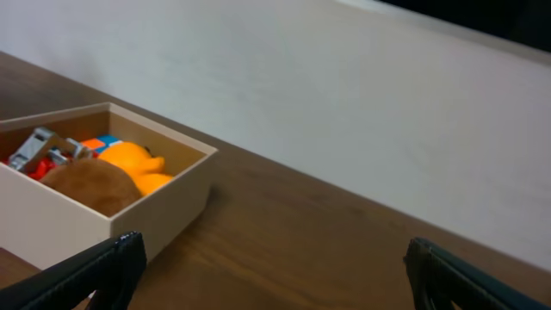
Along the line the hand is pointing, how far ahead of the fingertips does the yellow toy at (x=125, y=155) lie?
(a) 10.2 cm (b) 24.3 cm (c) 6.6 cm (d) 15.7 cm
b
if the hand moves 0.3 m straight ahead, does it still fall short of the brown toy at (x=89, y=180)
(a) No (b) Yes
a
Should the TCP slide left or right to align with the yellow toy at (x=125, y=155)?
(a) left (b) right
a
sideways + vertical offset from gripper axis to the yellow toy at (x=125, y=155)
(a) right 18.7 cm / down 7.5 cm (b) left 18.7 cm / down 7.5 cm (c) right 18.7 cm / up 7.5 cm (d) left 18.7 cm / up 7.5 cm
b
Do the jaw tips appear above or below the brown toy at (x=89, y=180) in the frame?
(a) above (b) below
b
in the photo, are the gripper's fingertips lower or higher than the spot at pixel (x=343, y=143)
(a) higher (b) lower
b
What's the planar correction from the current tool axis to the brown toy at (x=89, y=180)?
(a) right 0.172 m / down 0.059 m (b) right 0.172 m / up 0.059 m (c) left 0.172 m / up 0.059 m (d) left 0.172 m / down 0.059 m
d
